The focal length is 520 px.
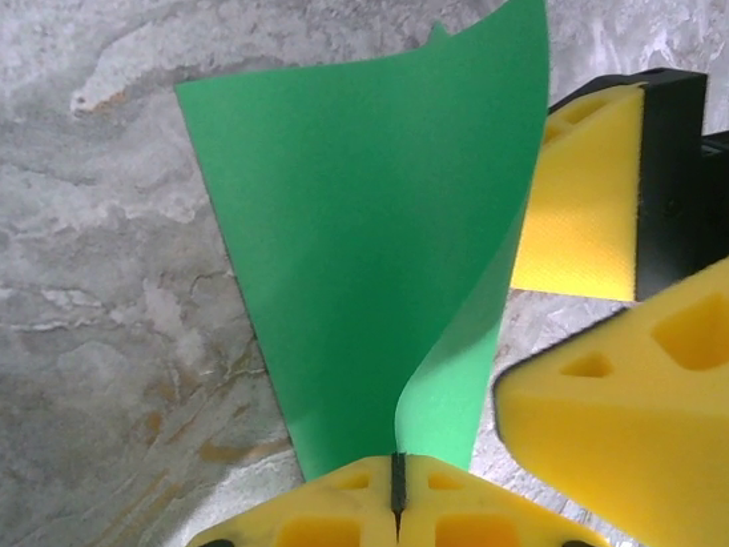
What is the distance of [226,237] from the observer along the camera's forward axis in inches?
3.80

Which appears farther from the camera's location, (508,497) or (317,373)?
(317,373)

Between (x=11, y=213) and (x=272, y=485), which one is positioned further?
(x=272, y=485)

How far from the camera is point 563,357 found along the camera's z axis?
0.070 meters

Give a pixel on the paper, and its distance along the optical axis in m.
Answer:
[370,237], 0.117 m

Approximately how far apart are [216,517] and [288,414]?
2.3cm

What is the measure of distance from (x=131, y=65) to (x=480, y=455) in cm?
13.7

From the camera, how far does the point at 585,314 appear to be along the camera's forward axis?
209mm

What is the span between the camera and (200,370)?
94 millimetres

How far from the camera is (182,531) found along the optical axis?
9.3 cm

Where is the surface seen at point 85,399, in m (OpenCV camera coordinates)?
(-0.043, 0.020, 0.082)

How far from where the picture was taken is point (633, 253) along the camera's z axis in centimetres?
13.7

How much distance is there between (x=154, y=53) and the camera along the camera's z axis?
0.286ft

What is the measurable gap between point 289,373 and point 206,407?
0.018 m

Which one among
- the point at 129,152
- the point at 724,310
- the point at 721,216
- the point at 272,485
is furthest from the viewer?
the point at 721,216

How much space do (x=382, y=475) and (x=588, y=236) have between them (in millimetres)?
87

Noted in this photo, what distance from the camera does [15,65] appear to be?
0.074m

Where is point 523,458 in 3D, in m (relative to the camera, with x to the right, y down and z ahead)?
(0.024, 0.027, 0.075)
